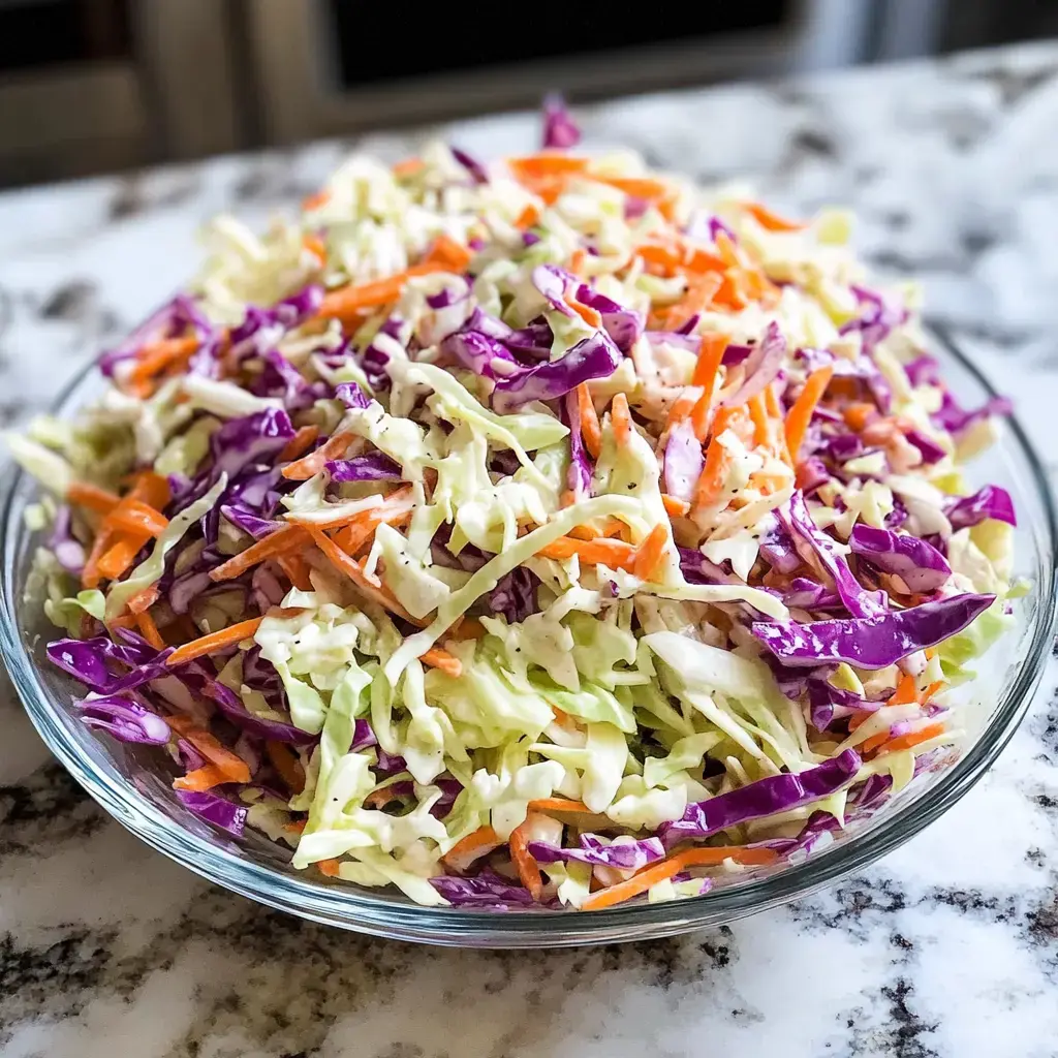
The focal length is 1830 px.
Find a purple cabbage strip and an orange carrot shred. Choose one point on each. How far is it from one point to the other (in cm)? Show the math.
Purple cabbage strip: pixel (872, 632), depth: about 40.1 cm
Orange carrot shred: pixel (360, 576), depth: about 40.2 cm
Offset in the image plane: about 11.3 cm
Depth offset = 40.2 - 40.1 = 0.1 cm
Total distance = sqrt(offset in the image plane^2 + depth offset^2) = sqrt(11.3^2 + 0.1^2) = 11.3 cm
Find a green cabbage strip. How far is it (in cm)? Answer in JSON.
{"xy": [161, 552], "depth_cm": 42.7}
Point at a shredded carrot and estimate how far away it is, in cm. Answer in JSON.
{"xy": [672, 869], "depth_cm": 38.2}
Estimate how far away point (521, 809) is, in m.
0.39
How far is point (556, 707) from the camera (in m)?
0.40
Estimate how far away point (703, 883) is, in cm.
37.9
